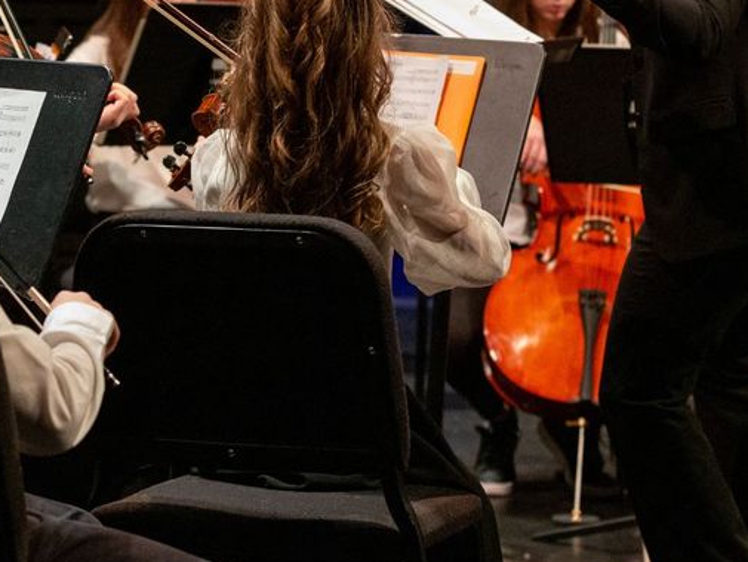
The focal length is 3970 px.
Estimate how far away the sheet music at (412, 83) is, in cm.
619.5
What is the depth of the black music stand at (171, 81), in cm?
782.8
